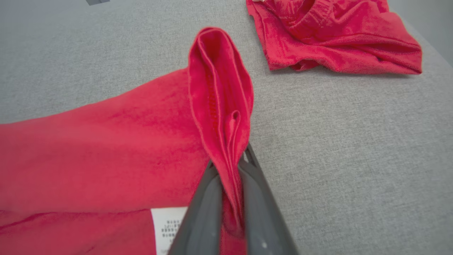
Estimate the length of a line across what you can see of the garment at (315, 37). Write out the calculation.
Physical size ≈ 14.9 cm
Edges: (258, 37), (411, 37)
Size in the image = 411 − 258 = 153 px
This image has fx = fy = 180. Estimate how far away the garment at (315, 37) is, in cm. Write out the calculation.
Depth = focal length × physical size ÷ size in the image = 180 × 14.9 ÷ 153 = 17.5 cm
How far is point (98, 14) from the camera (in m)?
0.26
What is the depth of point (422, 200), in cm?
12.6
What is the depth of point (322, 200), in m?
0.13
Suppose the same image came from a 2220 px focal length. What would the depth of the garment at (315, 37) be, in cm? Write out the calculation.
Depth = focal length × physical size ÷ size in the image = 2220 × 14.9 ÷ 153 = 216.2 cm
